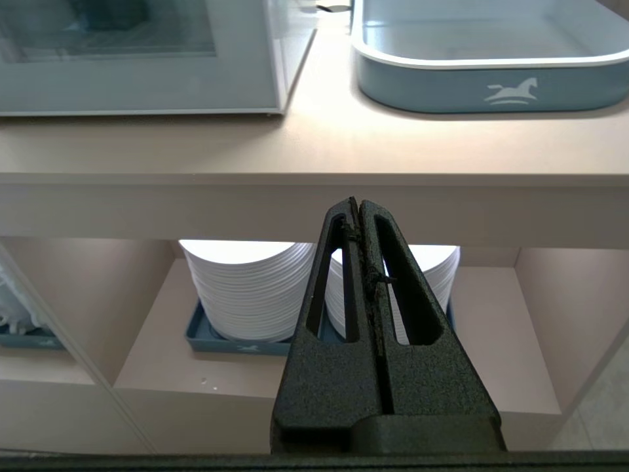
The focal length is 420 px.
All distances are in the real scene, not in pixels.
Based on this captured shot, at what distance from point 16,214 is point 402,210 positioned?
17.61 inches

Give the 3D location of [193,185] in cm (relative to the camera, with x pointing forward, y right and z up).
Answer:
(44.3, -12.4, 5.2)

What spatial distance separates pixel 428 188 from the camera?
0.41 m

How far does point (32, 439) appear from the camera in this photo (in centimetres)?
104.1

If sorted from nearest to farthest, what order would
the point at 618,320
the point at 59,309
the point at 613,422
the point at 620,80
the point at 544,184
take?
1. the point at 544,184
2. the point at 620,80
3. the point at 618,320
4. the point at 59,309
5. the point at 613,422

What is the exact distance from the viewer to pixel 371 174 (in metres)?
0.41

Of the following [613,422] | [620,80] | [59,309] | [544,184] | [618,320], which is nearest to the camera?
[544,184]

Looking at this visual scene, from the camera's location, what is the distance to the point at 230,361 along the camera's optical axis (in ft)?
2.74

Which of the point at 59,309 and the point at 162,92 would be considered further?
the point at 59,309

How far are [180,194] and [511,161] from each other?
0.34 metres

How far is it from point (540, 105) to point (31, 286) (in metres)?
0.71

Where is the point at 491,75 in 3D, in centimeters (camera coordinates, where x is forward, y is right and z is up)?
(45.4, 18.9, 17.3)

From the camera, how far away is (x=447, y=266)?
68.2 centimetres

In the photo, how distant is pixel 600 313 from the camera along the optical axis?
608 mm

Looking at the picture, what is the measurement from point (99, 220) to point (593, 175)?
51.9cm

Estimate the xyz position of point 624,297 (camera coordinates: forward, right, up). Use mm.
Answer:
(554, 411, -81)

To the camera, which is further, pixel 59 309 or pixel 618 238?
pixel 59 309

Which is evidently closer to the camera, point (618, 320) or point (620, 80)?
point (620, 80)

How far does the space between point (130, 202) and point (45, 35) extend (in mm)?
199

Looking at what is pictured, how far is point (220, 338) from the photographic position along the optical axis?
846 millimetres

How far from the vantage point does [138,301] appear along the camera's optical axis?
89.3 centimetres

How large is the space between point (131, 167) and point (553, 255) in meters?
0.71

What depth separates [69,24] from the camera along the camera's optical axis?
45.1 cm
